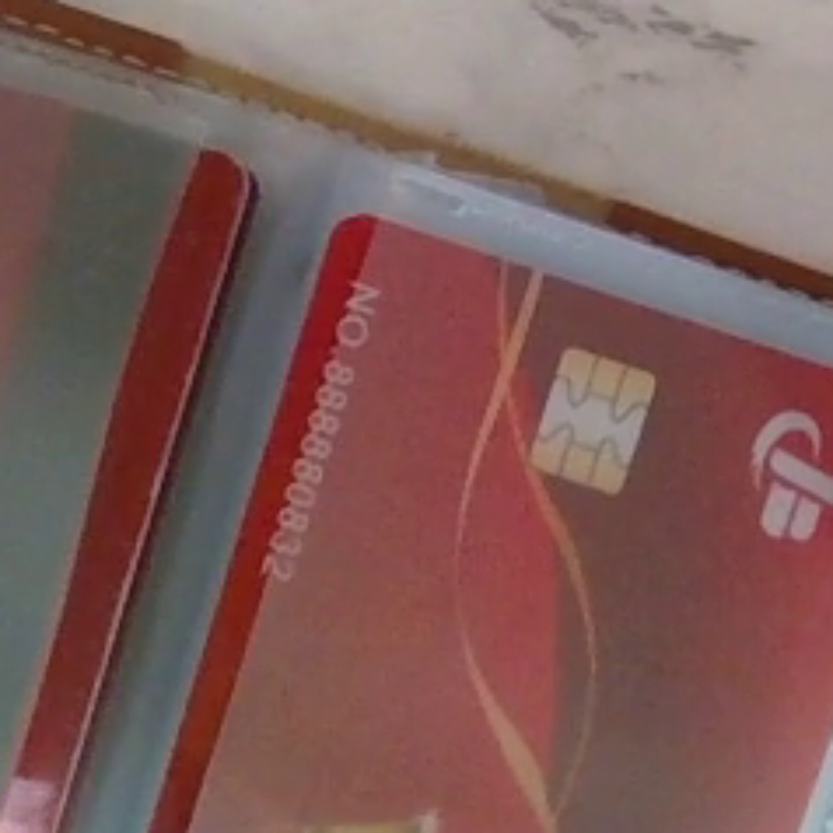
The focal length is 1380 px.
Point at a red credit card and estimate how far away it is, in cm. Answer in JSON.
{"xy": [572, 540], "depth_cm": 11.7}
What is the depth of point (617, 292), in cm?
11.6
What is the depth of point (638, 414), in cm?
11.6
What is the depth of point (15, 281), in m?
0.12
